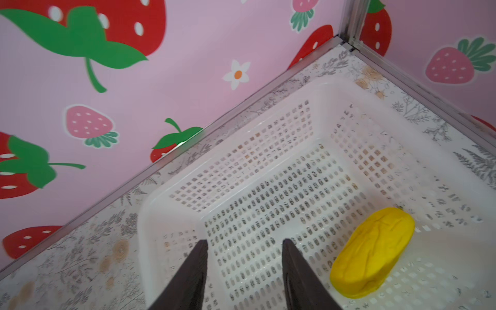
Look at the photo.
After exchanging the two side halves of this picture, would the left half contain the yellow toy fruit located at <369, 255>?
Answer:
Yes.
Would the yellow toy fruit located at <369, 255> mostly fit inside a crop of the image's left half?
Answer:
No.
